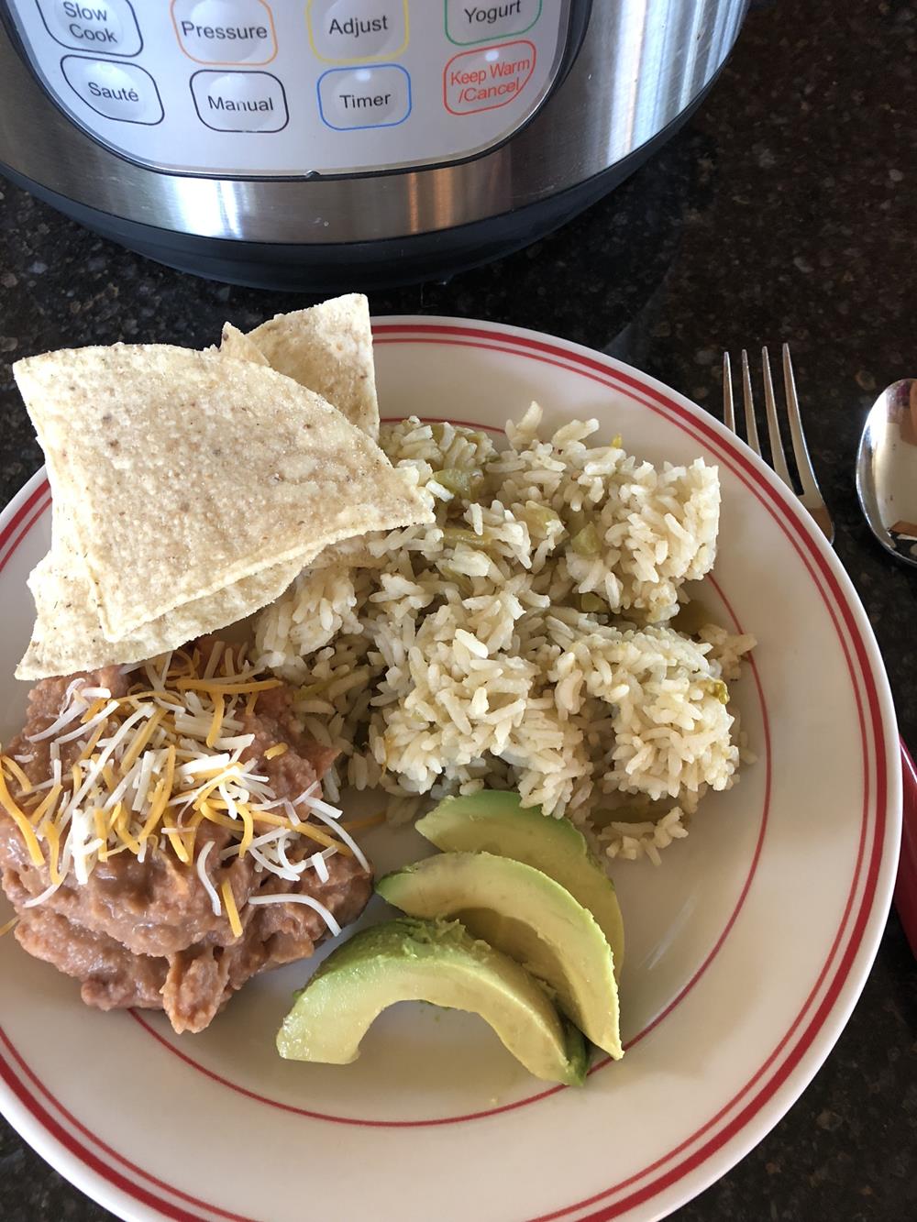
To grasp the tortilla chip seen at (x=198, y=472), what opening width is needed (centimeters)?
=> 6.1 centimeters
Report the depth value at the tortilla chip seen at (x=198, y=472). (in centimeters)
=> 34.6 centimeters
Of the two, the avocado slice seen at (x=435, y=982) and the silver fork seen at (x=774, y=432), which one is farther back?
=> The silver fork
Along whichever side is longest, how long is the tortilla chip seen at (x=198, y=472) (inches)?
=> 3.7 inches
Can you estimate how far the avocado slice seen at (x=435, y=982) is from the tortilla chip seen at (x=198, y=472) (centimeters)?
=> 13.1 centimeters
